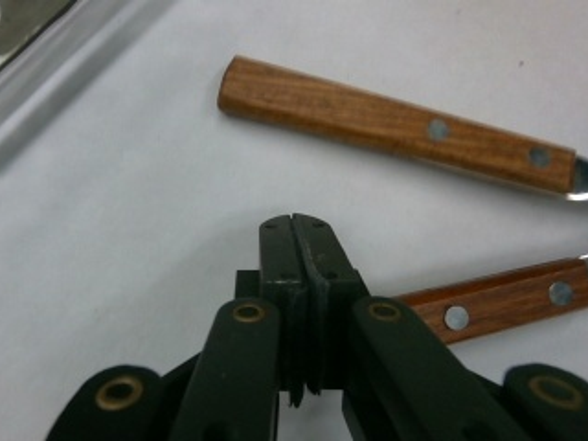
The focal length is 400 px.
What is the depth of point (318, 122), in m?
0.111
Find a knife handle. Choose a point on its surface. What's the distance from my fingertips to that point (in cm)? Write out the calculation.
Where the fingertips would meet: pixel (292, 247), depth ≈ 11.4 cm
Knife handle: pixel (269, 94), depth ≈ 11.2 cm
Forward = object depth − fingertip depth = 11.2 − 11.4 = -0.2 cm
Right of the fingertips ≈ -0.7 cm
Down from the fingertips ≈ -4.3 cm
Total distance = √(forward² + right² + down²) = √((-0.2)² + (-0.7)² + (-4.3)²) = 4.4 cm
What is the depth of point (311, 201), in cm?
11.6
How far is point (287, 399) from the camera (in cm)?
10.0
